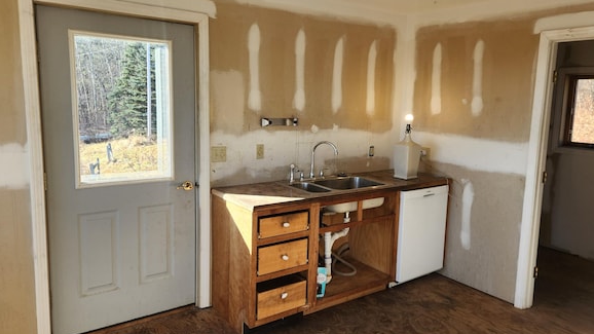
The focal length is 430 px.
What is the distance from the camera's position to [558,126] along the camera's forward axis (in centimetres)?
455

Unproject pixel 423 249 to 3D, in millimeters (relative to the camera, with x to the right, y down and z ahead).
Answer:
(1063, 688, 3574)

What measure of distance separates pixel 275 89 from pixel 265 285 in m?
1.42

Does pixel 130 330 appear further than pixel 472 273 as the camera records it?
No

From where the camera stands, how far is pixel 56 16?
2.44 meters

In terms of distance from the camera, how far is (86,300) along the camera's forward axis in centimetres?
276

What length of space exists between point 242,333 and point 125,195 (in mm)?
1167

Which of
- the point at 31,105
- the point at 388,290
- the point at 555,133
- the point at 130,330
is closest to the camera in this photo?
the point at 31,105

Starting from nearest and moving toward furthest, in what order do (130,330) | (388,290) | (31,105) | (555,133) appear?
(31,105) < (130,330) < (388,290) < (555,133)

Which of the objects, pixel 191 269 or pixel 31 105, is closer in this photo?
pixel 31 105

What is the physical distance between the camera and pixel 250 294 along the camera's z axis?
2683mm

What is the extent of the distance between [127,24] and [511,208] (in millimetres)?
3039

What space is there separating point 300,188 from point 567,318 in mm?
2179

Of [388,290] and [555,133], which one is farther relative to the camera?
[555,133]

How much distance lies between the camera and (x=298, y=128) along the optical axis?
11.2 feet

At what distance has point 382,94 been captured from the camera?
389 centimetres

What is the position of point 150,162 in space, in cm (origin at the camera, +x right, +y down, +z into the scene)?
(-97, -3, 288)

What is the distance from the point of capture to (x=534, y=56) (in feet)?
10.1

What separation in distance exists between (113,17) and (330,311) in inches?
96.4

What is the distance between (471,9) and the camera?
11.2ft

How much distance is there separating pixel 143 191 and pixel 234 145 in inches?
27.3

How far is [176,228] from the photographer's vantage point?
9.91 feet

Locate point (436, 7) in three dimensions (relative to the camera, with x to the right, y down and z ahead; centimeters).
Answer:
(118, -135, 357)
